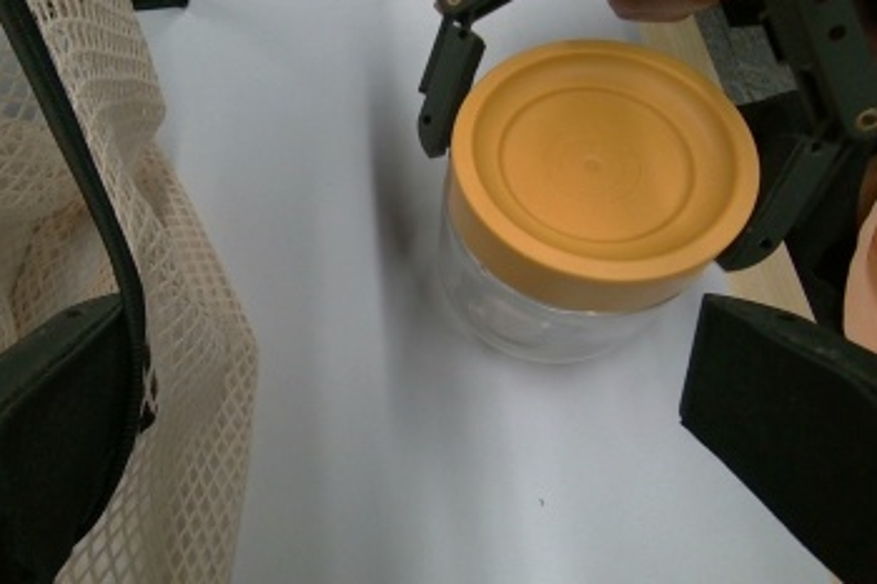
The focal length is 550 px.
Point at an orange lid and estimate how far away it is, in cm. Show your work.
Pixel: (605, 166)
Endpoints: (452, 175), (757, 175)
Size in the image = 757 − 452 = 305 px
Real size ≈ 7.7 cm
Depth = focal length × real size ÷ size in the image = 550 × 7.7 ÷ 305 = 13.9 cm
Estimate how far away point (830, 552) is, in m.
0.068
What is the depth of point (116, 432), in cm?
7.9
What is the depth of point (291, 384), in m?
0.216
